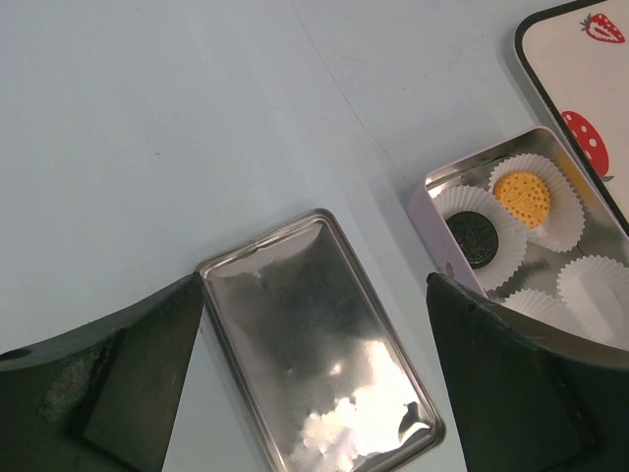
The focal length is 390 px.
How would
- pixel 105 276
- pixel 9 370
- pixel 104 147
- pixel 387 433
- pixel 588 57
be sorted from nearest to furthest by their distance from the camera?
pixel 9 370, pixel 387 433, pixel 105 276, pixel 104 147, pixel 588 57

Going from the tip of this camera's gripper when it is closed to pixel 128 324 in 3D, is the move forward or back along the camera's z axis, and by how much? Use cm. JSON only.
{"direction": "back", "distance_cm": 5.4}

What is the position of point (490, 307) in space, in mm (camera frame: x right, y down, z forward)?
(48, 19, 107)

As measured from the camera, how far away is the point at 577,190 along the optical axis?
11.34 inches

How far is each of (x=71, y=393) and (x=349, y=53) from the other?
364 mm

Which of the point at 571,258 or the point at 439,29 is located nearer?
the point at 571,258

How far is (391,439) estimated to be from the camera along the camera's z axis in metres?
0.268

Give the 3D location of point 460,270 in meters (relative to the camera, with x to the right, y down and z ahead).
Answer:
(0.102, 0.023, 0.274)

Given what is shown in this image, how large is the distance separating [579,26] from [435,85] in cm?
16.4

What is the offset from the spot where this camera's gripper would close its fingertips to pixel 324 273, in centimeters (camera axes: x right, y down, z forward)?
(0.7, 0.9, 15.0)

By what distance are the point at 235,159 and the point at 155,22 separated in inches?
6.70

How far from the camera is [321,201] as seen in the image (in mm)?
319

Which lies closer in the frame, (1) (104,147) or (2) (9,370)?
(2) (9,370)

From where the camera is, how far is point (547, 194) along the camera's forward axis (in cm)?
30.8

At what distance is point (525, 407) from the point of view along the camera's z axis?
0.080 m

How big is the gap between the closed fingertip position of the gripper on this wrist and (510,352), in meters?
0.079

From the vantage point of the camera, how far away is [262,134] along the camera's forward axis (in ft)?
1.099

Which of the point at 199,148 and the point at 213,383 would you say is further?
the point at 199,148

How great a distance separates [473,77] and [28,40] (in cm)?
41.8

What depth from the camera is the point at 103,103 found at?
34.0 centimetres

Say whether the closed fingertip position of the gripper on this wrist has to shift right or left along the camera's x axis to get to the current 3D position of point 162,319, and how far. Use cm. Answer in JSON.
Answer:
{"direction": "left", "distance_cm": 4.3}

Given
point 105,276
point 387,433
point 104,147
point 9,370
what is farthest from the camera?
point 104,147

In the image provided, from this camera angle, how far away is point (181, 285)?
0.432 feet

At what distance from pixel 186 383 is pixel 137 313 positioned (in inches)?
7.77

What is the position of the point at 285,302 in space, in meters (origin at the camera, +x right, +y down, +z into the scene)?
(-0.025, 0.048, 0.293)

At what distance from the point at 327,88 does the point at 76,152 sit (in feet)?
0.742

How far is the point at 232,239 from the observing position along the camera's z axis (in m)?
0.307
